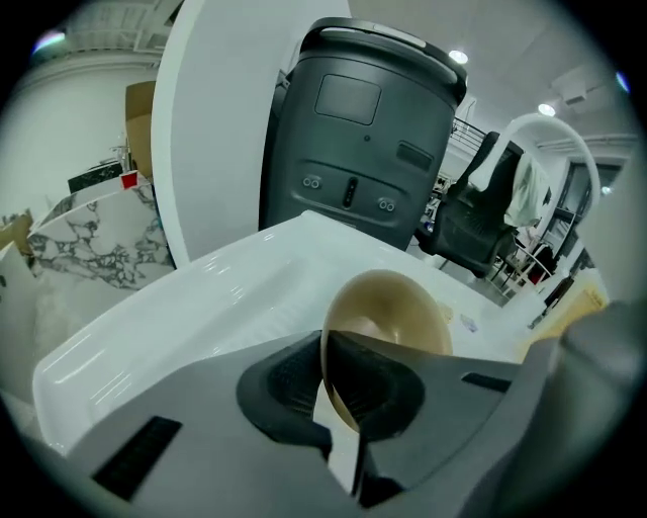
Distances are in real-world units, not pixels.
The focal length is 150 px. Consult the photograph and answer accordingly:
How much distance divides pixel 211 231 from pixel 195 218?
61mm

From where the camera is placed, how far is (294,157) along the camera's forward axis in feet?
1.313

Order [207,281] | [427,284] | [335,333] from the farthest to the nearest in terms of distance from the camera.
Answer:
[427,284] > [207,281] > [335,333]

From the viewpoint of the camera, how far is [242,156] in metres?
0.326

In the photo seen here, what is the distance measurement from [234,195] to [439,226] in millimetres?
825

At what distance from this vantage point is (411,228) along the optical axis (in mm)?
487

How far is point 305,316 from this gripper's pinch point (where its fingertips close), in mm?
74

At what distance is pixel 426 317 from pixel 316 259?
0.555 feet

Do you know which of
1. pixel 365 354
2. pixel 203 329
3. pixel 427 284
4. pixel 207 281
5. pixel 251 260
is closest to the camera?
pixel 365 354

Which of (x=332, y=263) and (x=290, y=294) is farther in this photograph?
(x=332, y=263)

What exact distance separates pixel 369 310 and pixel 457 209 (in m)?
0.779

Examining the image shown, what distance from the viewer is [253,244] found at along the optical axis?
22.7 centimetres

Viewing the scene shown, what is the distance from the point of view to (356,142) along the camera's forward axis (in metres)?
0.348

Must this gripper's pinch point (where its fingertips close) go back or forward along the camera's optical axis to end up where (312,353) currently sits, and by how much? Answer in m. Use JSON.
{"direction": "back", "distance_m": 0.022}

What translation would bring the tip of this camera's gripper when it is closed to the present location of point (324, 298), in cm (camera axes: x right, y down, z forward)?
(-0.7, 0.0, 8.8)

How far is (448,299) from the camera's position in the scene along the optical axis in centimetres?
22.4

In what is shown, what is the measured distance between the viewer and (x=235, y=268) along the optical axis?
7.42 inches

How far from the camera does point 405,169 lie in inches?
14.56

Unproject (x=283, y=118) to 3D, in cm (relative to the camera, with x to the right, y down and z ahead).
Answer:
(-11.7, -41.5, 35.5)

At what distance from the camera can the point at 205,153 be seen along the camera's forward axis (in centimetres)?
24.7

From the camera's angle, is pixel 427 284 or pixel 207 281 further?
pixel 427 284

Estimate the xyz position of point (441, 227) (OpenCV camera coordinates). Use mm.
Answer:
(552, -146, 605)

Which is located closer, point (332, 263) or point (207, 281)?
point (207, 281)

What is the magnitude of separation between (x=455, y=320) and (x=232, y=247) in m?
0.376

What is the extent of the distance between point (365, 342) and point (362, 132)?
18.25 inches

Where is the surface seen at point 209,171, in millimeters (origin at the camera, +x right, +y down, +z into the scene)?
(-260, -200, 278)

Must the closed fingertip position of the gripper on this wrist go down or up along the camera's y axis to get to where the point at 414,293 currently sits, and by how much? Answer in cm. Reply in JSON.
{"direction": "up", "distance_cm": 2.1}
